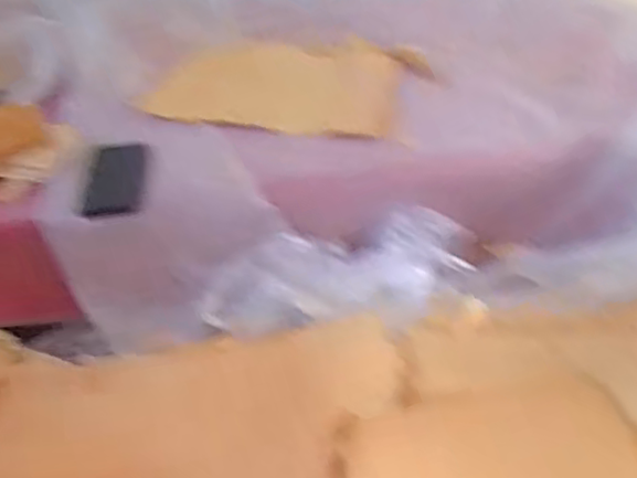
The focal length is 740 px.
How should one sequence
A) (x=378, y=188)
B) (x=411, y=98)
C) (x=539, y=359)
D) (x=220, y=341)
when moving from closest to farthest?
(x=539, y=359)
(x=220, y=341)
(x=378, y=188)
(x=411, y=98)

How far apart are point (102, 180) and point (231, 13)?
487mm

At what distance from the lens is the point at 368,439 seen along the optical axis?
2.518 ft

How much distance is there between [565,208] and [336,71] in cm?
44.8

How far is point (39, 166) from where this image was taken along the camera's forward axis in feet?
3.293

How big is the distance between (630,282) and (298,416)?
44.8cm

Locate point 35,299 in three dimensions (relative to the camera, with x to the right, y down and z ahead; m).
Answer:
(-0.374, 0.080, 0.987)

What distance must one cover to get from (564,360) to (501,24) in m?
0.706

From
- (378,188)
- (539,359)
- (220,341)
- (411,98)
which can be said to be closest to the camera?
(539,359)

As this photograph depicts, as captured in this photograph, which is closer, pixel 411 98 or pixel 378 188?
pixel 378 188

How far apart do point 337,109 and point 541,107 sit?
0.351 metres

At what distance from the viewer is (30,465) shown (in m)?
0.845

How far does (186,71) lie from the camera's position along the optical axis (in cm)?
129.7

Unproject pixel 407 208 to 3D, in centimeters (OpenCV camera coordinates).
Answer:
(12.7, -4.4, 104.2)

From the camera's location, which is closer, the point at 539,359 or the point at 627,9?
the point at 539,359

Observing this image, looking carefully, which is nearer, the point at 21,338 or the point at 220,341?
the point at 220,341

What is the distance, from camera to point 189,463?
81.1 centimetres

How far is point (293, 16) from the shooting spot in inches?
52.18

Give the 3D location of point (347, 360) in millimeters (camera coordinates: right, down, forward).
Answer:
(32, 135, 821)

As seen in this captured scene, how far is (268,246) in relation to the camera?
36.53 inches

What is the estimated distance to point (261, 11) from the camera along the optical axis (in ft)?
4.248

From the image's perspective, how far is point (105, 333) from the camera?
3.335 ft

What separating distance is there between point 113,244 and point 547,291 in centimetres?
56.1
